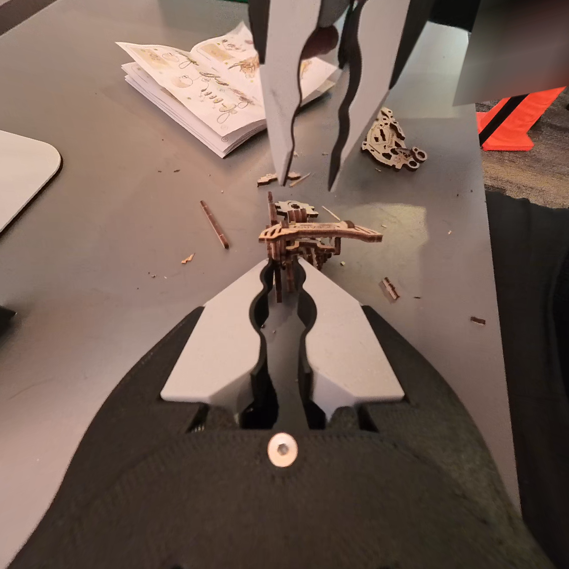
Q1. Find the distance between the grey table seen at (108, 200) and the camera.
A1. The grey table seen at (108, 200) sits about 20.3 cm away.

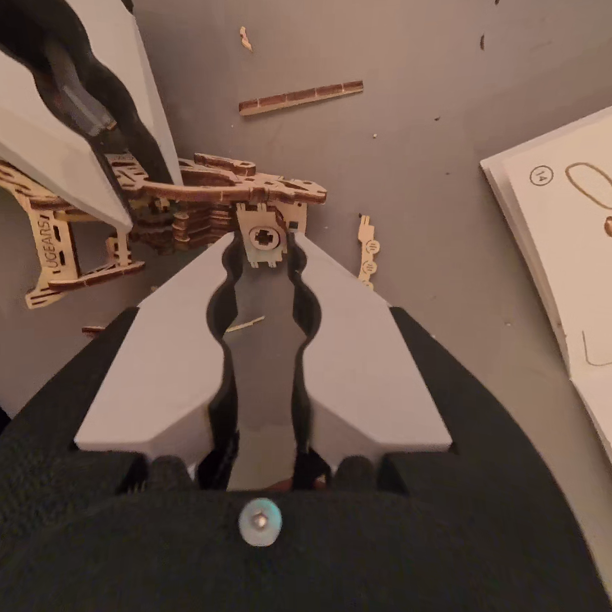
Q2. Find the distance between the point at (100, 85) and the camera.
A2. The point at (100, 85) sits about 10.7 cm away.

